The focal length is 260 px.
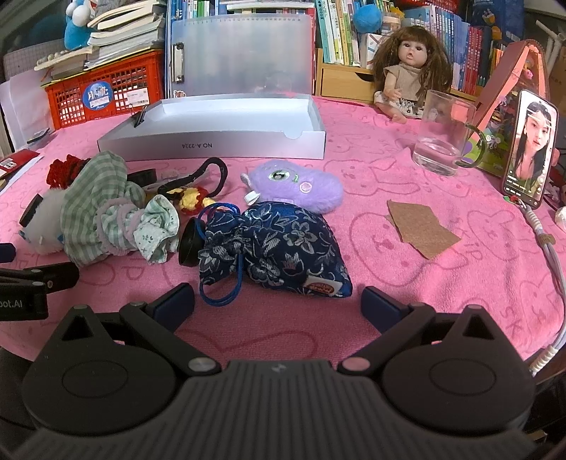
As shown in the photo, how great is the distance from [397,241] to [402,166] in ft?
0.474

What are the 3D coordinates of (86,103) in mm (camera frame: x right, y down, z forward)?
(-514, -324, 507)

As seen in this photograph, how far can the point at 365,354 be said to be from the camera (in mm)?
60

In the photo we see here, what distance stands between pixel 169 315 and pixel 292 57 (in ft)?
1.922

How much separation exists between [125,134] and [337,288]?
1.267ft

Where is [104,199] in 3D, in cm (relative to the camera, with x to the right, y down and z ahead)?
(-12.0, -1.8, 15.1)

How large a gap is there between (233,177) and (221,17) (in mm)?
460

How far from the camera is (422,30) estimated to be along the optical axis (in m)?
0.394

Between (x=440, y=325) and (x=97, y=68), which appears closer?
(x=440, y=325)

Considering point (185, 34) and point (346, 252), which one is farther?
point (185, 34)

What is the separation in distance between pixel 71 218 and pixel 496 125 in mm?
523

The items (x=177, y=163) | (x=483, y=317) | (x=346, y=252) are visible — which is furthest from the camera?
(x=177, y=163)

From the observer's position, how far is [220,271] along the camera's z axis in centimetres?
14.2

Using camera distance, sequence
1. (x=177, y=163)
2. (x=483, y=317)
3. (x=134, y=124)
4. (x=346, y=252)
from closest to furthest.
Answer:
(x=483, y=317)
(x=346, y=252)
(x=177, y=163)
(x=134, y=124)

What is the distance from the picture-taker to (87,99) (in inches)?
19.76

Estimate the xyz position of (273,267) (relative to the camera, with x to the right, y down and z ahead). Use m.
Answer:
(-0.003, 0.024, 0.148)

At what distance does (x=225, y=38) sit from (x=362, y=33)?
0.331 m

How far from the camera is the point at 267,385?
0.049 meters

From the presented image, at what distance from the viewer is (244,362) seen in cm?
5.6

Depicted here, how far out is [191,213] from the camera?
208mm

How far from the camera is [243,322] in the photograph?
0.469 ft

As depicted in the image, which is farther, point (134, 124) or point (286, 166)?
point (134, 124)

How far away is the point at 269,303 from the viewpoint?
153 mm
